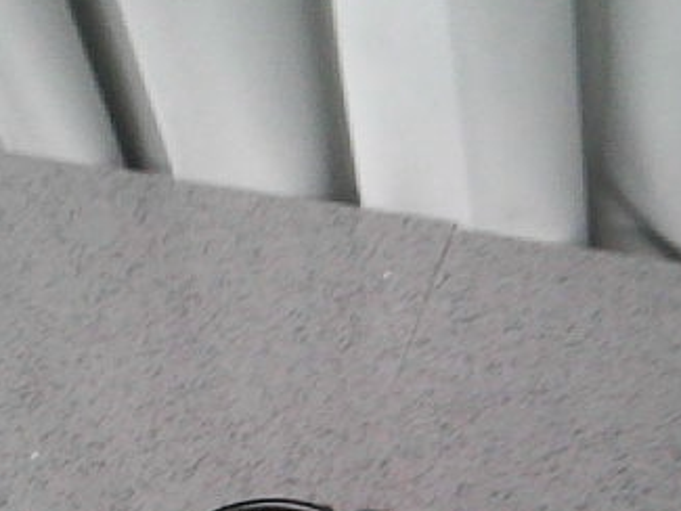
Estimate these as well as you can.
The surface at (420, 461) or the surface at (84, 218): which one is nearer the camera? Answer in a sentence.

Of the surface at (420, 461) and the surface at (84, 218), the one in front from the camera's view is the surface at (420, 461).

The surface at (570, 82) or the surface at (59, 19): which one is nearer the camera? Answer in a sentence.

Of the surface at (570, 82) and the surface at (59, 19), the one in front from the camera's view is the surface at (570, 82).

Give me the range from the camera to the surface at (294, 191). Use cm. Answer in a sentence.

The distance from the camera to the surface at (294, 191) comes out to 59.8 cm.

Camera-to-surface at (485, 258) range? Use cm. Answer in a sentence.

From the look of it, the surface at (485, 258) is 53.5 cm from the camera.

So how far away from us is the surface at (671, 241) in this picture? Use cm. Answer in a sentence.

Looking through the camera, the surface at (671, 241) is about 55.0 cm away.

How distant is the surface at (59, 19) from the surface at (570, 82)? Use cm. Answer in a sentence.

Measured point to point, the surface at (570, 82) and the surface at (59, 19) are 28.1 cm apart.

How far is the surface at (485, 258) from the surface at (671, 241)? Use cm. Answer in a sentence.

The Euclidean distance from the surface at (485, 258) to the surface at (671, 241) measures 10.3 cm.

